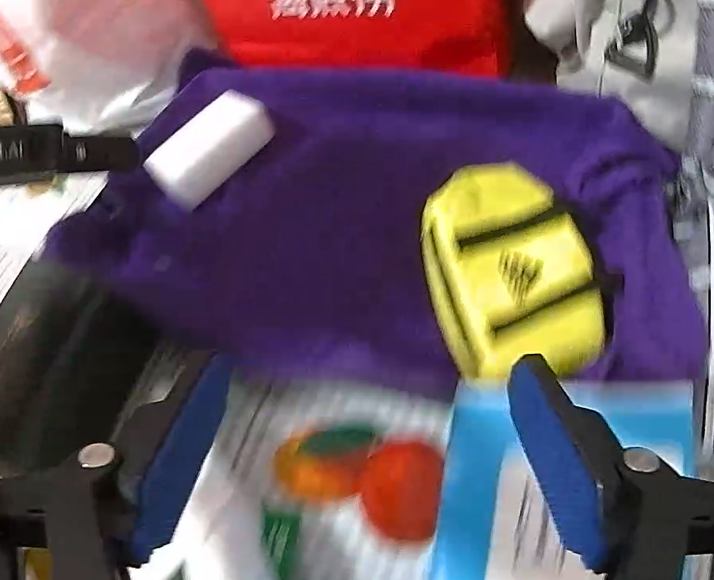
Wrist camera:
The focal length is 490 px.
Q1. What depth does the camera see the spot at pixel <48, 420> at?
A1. Measured from the camera, the spot at pixel <48, 420> is 7.6 inches away.

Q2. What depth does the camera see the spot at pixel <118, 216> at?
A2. Measured from the camera, the spot at pixel <118, 216> is 11.5 inches away.

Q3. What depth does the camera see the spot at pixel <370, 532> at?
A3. Measured from the camera, the spot at pixel <370, 532> is 7.5 inches away.

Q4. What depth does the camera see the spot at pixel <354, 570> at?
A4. Measured from the camera, the spot at pixel <354, 570> is 7.2 inches away.

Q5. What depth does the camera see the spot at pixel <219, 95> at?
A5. Measured from the camera, the spot at pixel <219, 95> is 13.7 inches away.

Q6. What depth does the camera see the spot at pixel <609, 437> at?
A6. Measured from the camera, the spot at pixel <609, 437> is 3.1 inches away.

